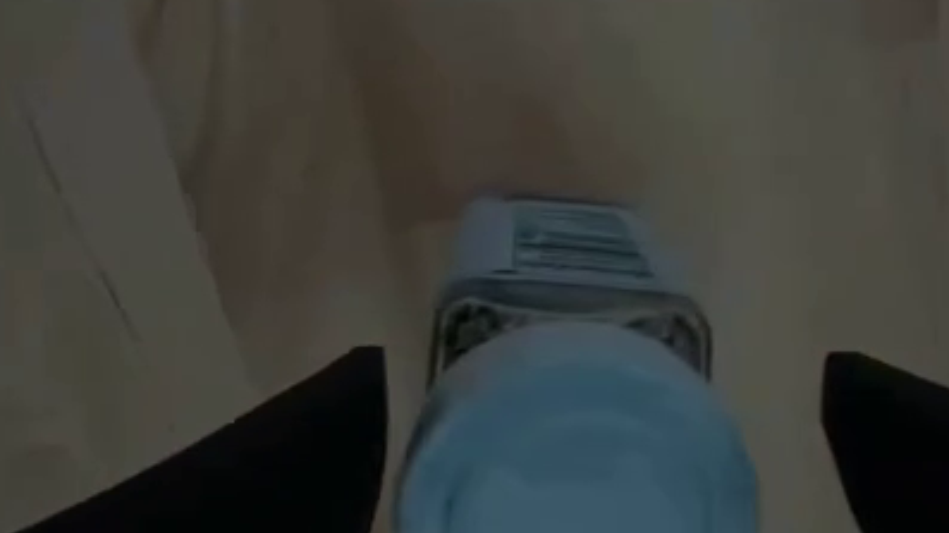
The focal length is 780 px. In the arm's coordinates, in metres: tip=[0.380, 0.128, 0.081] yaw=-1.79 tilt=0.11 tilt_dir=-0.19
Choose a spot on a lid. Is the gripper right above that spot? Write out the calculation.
Lid: at (579, 484)
Spot straight below the gripper: (621, 377)
Error right in the picture: about -0.007 m
Error up in the picture: about -0.006 m
Picture right, in the arm's axes = (cos(yaw), sin(yaw)) = (cos(-1.79), sin(-1.79)) = (-0.217, -0.976)
Picture up, in the arm's axes = (-sin(yaw), cos(yaw)) = (0.976, -0.217)
Move = error right * picture right + error up * picture up = -0.007 * (-0.217, -0.976) + (-0.006) * (0.976, -0.217) = (-0.004, 0.008) m
Target = tip + move = (0.380, 0.128) + (-0.004, 0.008) = (0.376, 0.136) m
Distance to move = sqrt((-0.004)^2 + 0.008^2) = 0.009 m
Lined up (within 0.02 m)? 0.009 < 0.02, so yes
